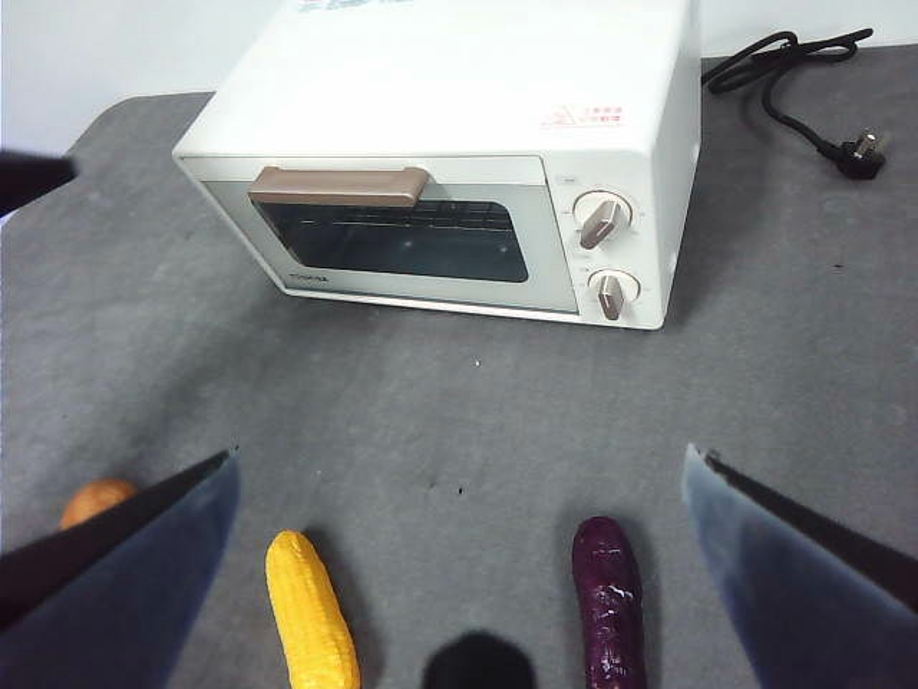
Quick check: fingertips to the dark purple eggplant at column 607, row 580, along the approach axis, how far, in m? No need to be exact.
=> 0.20 metres
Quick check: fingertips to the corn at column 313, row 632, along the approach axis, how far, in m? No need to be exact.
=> 0.21 metres
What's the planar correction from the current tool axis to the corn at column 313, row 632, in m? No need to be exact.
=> 0.10 metres to the left / 0.25 metres down
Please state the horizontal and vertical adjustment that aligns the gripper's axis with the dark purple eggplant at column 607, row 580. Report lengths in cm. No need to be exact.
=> 8 centimetres to the right / 21 centimetres down
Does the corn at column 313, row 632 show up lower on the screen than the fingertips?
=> yes
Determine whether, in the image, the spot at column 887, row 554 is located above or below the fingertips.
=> below
